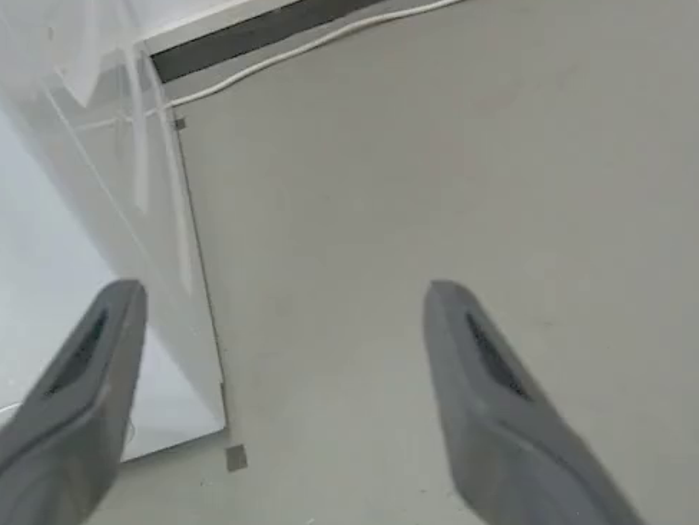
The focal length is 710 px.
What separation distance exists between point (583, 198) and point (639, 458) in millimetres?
256

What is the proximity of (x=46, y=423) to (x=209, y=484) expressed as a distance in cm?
50.9

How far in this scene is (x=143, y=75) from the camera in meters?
0.779

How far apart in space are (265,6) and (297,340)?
1.479 feet

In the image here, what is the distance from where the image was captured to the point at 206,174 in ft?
2.664

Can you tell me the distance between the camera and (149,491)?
1.854 ft

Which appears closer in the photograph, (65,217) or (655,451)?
(65,217)

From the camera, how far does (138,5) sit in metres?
0.831

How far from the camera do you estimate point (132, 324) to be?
106mm

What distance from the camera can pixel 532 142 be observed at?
0.732m

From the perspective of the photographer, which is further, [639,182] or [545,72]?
[545,72]

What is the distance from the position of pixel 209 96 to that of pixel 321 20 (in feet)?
0.552

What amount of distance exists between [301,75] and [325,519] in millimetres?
566

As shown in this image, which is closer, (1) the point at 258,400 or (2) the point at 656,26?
(1) the point at 258,400

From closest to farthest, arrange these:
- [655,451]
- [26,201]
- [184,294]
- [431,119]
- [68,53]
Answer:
1. [26,201]
2. [68,53]
3. [655,451]
4. [184,294]
5. [431,119]

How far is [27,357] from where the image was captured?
421 mm

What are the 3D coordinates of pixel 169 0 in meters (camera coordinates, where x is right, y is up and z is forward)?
(-0.215, 0.311, 0.836)

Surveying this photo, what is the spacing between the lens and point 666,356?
56.3 centimetres

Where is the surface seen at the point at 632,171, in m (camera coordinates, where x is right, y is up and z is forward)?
(0.257, 0.084, 0.685)

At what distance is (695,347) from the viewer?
1.845 feet

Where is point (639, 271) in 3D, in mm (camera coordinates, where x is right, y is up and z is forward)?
(240, -7, 616)

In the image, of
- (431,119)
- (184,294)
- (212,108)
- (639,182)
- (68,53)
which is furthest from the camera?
(212,108)

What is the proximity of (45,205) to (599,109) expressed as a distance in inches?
22.59
